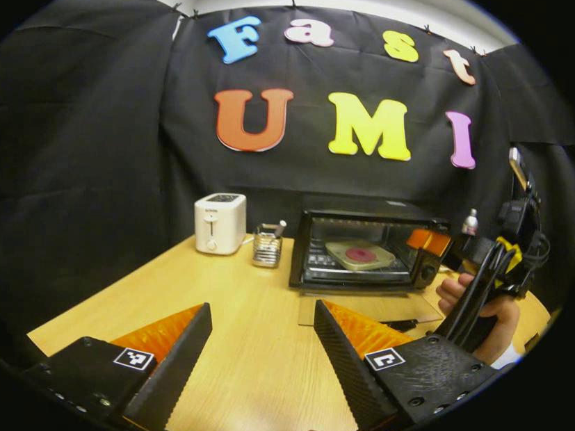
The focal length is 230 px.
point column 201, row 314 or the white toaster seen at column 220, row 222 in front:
point column 201, row 314
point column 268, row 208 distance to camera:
81 centimeters
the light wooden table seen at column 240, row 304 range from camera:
36 centimeters
